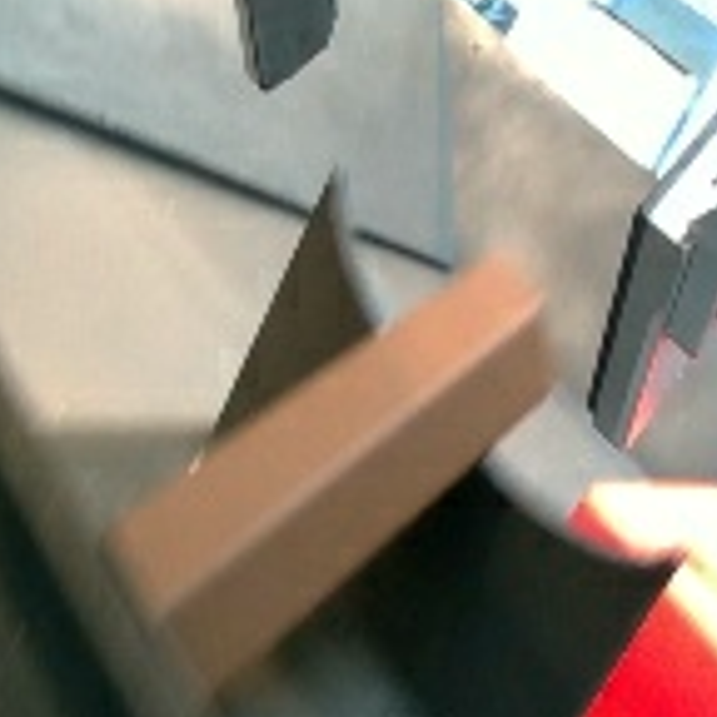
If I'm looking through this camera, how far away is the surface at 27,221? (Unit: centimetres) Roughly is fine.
27 centimetres
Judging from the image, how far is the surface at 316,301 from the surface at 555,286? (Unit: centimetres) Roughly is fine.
44 centimetres
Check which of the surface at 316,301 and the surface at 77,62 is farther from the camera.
the surface at 77,62
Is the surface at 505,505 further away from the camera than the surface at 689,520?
no
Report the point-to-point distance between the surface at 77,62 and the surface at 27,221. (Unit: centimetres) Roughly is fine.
11 centimetres
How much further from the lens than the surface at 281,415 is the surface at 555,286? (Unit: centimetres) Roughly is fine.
47 centimetres
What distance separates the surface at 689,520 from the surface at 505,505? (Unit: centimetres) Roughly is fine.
17 centimetres
